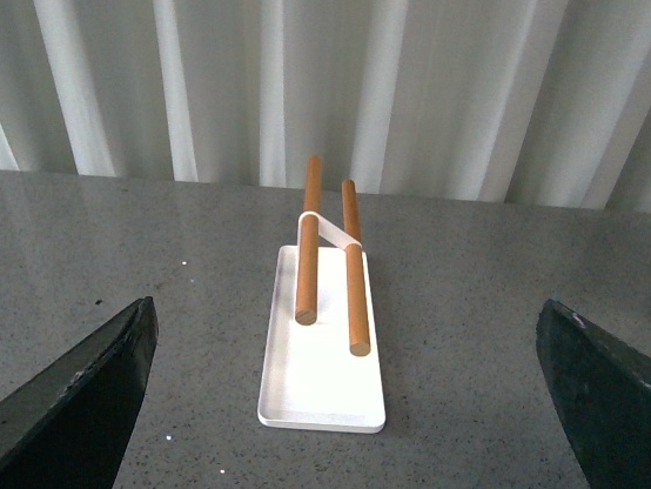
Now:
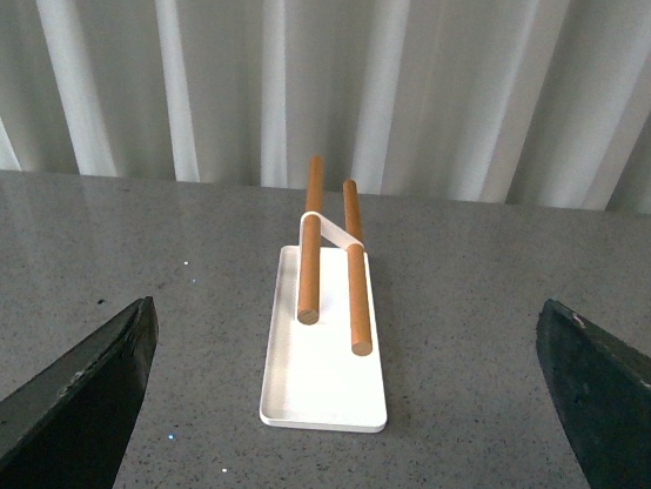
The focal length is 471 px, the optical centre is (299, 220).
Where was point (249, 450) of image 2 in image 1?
[247, 451]
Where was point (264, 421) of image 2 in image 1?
[263, 422]
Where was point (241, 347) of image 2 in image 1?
[239, 347]
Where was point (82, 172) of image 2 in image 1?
[81, 172]
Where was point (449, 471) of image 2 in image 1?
[448, 472]
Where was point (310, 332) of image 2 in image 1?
[308, 332]
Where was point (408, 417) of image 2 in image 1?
[406, 418]
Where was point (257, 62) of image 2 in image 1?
[256, 62]
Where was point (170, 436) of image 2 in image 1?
[168, 437]
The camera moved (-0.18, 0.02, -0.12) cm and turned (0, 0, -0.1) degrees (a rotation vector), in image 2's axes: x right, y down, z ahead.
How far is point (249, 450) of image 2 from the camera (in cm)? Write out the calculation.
In image 1: (247, 451)
Lens distortion: small
With the camera's turn undone = (247, 451) rotated by (0, 0, 0.1) degrees = (247, 451)
Shift in x = 247 − 249 = -2 px, too small to triangulate
Depth by eye ≈ 36.8 cm
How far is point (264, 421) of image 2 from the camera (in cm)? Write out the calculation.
In image 1: (263, 422)
Lens distortion: small
With the camera's turn undone = (263, 422) rotated by (0, 0, 0.1) degrees = (263, 422)
Shift in x = 263 − 264 = -1 px, too small to triangulate
Depth by eye ≈ 38.8 cm
